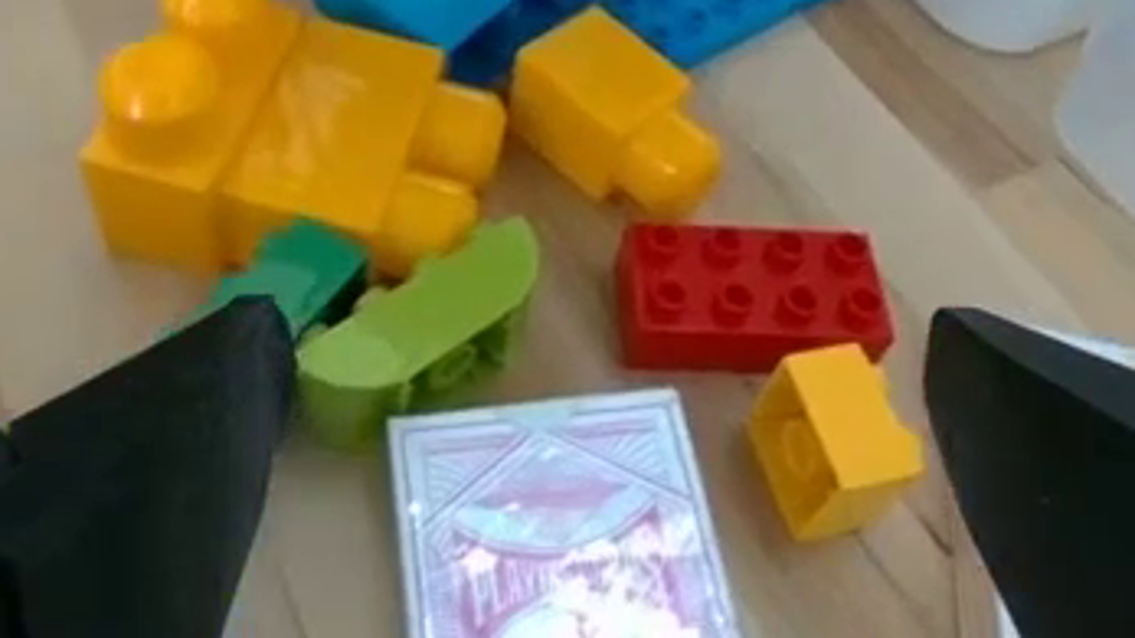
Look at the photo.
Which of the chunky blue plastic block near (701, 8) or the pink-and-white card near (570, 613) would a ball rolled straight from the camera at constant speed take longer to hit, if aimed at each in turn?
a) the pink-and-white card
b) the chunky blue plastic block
b
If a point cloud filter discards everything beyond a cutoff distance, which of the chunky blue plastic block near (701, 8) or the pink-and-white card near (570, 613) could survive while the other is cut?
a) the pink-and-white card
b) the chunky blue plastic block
a
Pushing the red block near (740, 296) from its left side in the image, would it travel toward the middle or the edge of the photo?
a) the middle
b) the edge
b
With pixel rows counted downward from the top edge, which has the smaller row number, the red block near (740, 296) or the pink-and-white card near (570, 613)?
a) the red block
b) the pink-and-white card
a
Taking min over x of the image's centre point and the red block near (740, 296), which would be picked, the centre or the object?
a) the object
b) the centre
b
